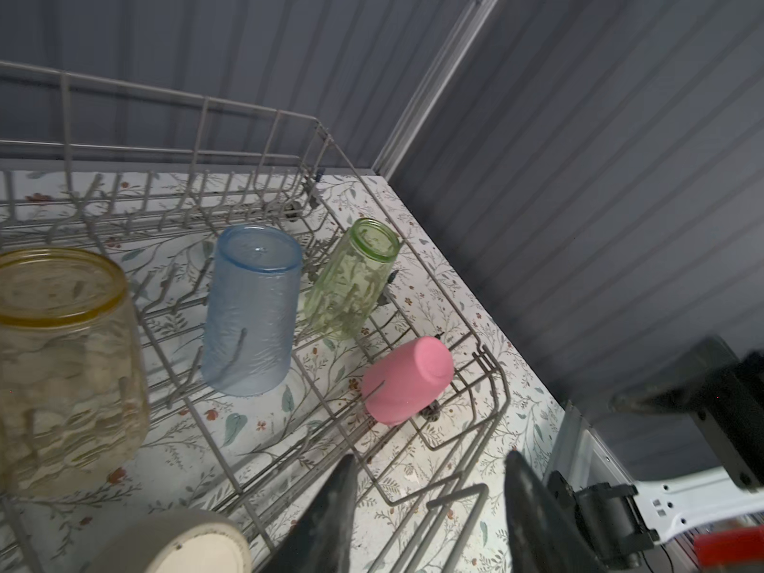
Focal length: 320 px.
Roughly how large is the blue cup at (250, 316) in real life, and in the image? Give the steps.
True size ≈ 15.4 cm
Edge pixels: (241, 395), (262, 226)
Size in the image = √((262 − 241)² + (395 − 226)²) = 170 px
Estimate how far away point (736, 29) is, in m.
0.482
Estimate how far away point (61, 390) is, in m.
0.183
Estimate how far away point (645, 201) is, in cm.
59.0
